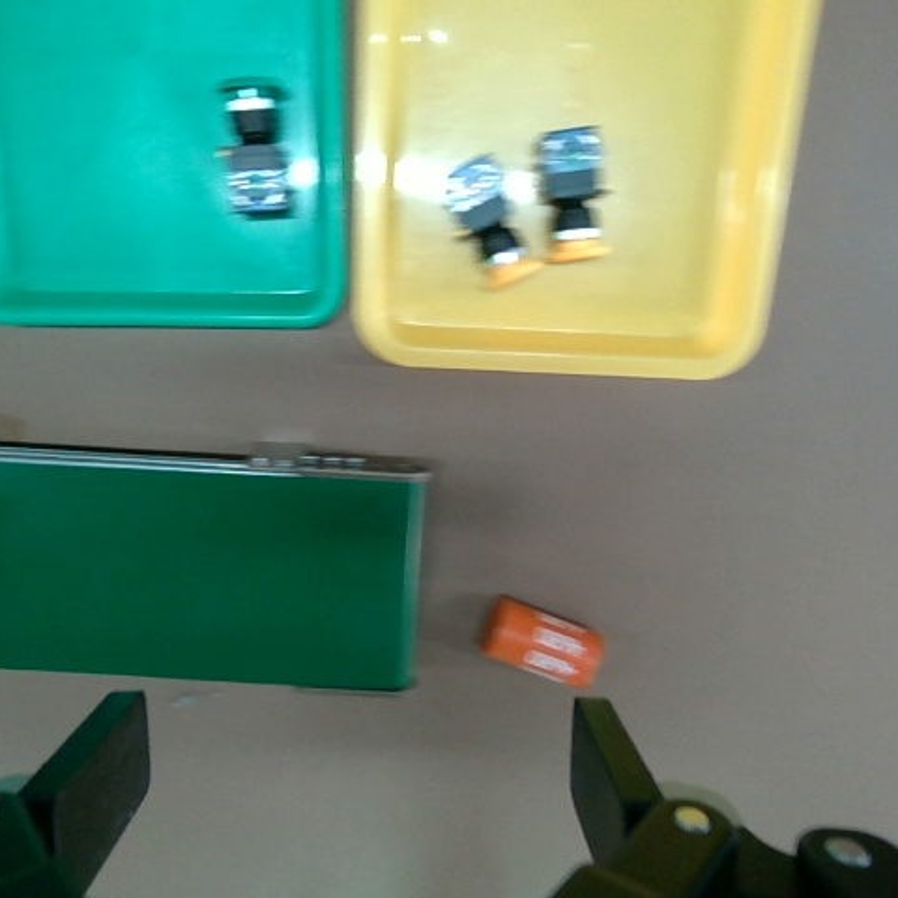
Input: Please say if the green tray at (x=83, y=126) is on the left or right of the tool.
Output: left
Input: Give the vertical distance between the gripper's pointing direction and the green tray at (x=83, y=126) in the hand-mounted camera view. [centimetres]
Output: up by 23.3 cm
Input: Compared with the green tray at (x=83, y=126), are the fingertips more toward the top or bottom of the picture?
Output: bottom
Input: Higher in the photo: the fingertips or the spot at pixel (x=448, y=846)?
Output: the fingertips
